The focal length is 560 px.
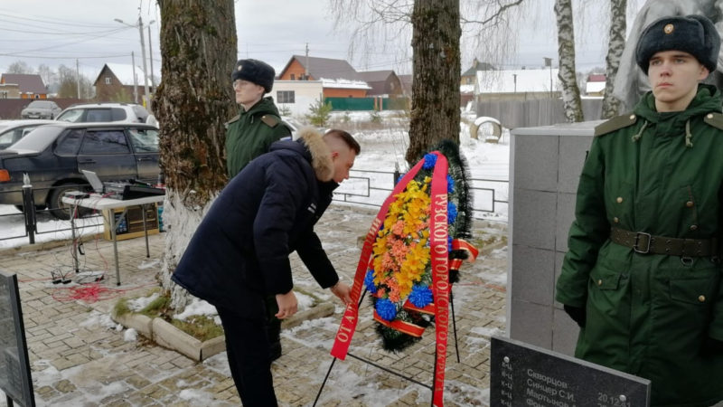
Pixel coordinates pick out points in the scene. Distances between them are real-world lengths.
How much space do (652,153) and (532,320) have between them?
7.00 ft

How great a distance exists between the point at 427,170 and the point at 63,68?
289ft

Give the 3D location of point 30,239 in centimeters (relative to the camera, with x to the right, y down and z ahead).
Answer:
(-486, 52, 817)

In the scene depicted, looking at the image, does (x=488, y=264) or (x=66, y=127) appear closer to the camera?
(x=488, y=264)

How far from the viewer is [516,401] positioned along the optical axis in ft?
6.61

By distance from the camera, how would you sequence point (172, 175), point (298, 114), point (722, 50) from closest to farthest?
1. point (722, 50)
2. point (172, 175)
3. point (298, 114)

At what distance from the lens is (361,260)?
3588mm

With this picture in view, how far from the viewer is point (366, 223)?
387 inches

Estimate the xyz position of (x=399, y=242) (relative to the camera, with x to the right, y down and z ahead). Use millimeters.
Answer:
(229, 241, 3406)

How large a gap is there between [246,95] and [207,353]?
6.55 feet

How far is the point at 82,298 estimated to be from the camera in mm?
5914

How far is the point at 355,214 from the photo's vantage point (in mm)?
10734

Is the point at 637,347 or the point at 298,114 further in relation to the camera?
the point at 298,114

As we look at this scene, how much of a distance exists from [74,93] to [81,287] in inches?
2257

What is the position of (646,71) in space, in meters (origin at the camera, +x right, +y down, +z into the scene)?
(1.15, -0.53, 2.25)

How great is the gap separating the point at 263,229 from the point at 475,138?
77.2 ft

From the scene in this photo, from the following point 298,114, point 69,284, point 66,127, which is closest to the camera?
point 69,284

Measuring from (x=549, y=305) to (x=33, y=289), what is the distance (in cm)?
551

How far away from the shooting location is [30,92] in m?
74.1

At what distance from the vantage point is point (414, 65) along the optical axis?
686 centimetres

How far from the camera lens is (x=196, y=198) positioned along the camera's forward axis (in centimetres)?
490

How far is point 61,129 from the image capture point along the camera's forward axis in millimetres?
9852

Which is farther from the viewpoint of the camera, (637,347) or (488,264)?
(488,264)
